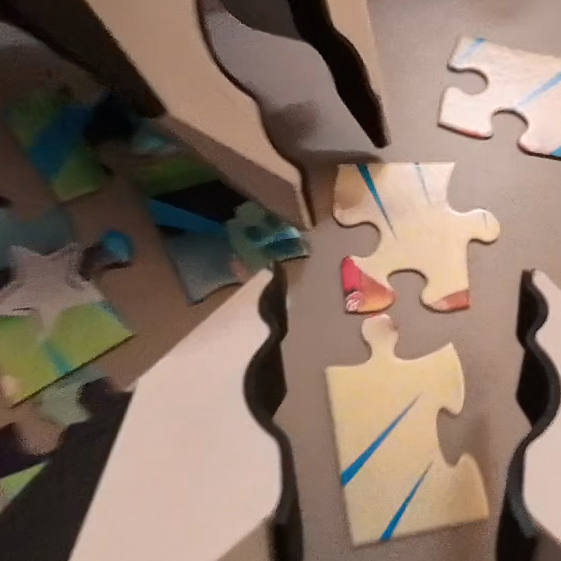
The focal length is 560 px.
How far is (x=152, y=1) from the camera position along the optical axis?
145 mm

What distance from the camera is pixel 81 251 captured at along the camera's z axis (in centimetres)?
22.0

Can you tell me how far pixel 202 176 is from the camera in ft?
0.729

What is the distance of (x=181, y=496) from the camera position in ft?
0.251

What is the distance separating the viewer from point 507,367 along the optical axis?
175mm

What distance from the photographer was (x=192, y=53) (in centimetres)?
15.2
